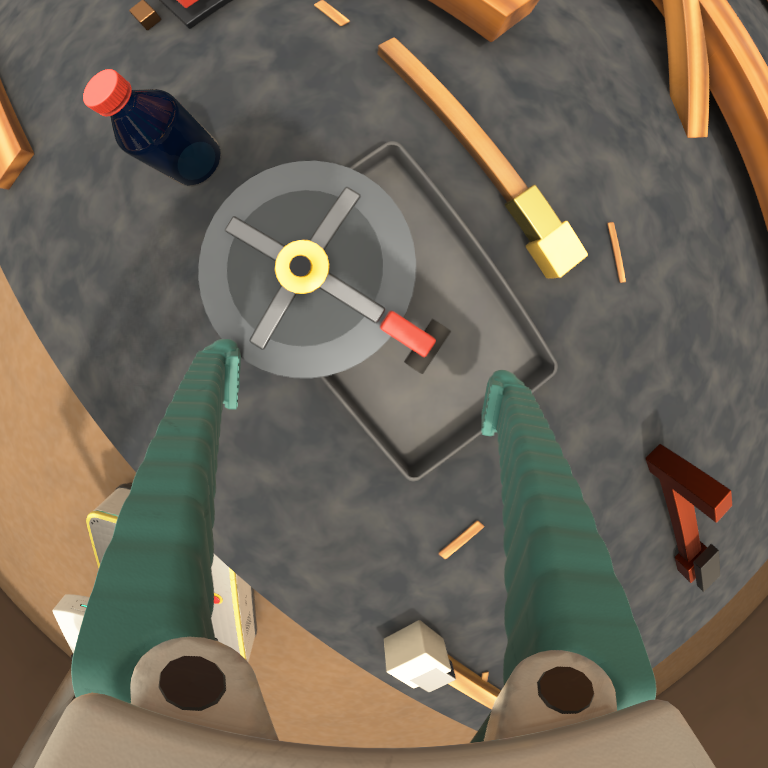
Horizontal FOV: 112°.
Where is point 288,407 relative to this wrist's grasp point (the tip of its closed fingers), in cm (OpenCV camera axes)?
(-7.7, 2.3, 7.0)

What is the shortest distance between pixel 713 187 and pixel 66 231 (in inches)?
31.32

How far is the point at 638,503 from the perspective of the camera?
0.432 m

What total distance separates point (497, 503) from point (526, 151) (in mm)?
377

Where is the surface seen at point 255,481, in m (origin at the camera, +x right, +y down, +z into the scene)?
(-0.135, 0.102, 0.388)

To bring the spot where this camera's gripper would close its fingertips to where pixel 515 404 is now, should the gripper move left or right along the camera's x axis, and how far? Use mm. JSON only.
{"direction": "right", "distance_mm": 96}

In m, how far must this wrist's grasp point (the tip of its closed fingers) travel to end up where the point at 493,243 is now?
0.186

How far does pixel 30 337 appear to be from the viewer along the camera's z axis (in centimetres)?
104.9

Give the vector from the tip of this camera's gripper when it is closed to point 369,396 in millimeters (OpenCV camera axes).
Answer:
(2, 12, 69)

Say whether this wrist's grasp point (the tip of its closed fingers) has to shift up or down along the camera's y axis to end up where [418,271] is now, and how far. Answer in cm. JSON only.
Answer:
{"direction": "up", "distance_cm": 10.2}

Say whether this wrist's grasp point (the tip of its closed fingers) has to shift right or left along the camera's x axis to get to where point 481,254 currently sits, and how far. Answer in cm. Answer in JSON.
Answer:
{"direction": "right", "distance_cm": 10.0}

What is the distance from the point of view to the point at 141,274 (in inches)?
13.09

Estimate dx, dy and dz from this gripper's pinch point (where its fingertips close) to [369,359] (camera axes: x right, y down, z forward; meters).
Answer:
(0.003, -0.022, 0.061)

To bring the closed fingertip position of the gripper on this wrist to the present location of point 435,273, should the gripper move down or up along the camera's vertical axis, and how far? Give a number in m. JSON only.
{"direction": "up", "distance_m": 0.101}

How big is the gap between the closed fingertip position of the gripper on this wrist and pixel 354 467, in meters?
0.124

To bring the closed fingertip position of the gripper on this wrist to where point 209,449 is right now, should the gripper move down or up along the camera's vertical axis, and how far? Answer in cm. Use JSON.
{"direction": "down", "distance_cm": 2.3}

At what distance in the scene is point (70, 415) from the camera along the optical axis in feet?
3.697

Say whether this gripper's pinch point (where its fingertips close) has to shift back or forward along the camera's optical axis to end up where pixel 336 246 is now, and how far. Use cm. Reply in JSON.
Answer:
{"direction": "back", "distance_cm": 2.5}

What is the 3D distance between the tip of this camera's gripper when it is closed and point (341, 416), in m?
0.086

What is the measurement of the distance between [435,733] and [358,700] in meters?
0.667
